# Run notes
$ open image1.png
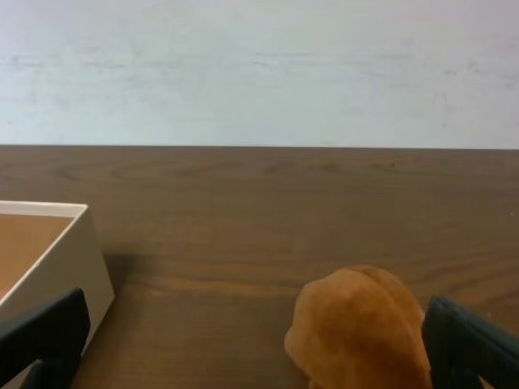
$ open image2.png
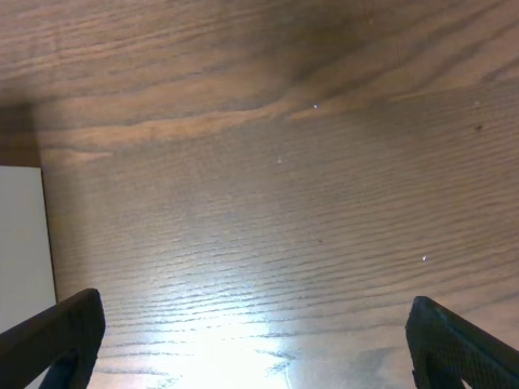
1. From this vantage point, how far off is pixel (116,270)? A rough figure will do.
around 0.28 m
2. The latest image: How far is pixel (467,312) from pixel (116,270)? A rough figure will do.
around 0.27 m
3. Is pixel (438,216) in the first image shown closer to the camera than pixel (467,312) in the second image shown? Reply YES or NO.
NO
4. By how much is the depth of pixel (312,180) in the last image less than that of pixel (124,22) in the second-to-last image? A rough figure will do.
0.25 m
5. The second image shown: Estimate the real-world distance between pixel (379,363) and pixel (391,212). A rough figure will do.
around 0.11 m
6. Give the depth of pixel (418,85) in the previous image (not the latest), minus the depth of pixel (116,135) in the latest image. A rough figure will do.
0.28 m
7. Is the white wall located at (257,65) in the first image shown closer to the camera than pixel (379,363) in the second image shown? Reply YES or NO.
NO
